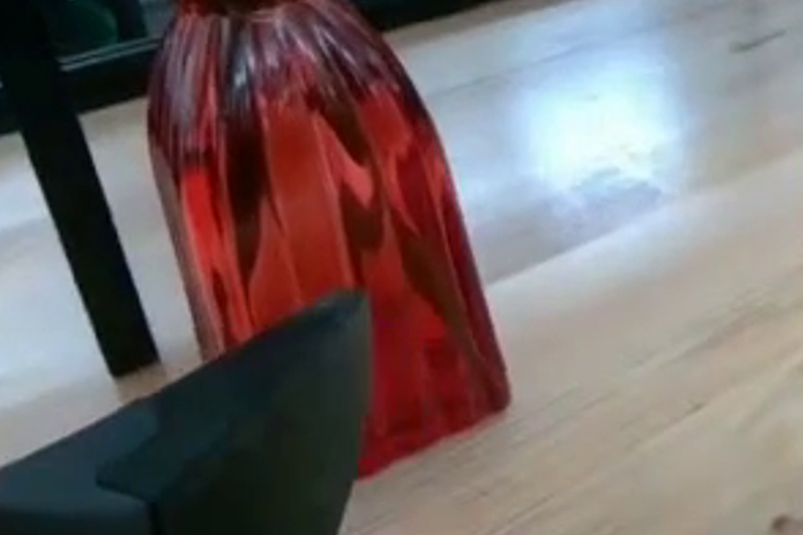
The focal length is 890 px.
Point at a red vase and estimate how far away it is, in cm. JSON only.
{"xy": [304, 181], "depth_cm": 14.5}
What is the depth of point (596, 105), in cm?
32.1
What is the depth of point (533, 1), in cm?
44.9
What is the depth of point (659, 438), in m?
0.17
